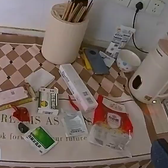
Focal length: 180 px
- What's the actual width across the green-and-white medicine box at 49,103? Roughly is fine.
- 5 centimeters
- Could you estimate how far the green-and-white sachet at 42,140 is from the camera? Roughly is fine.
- 39 centimeters
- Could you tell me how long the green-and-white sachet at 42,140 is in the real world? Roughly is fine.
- 6 centimeters
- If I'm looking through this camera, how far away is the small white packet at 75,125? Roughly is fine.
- 44 centimeters
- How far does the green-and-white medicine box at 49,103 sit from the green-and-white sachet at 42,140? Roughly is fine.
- 10 centimeters
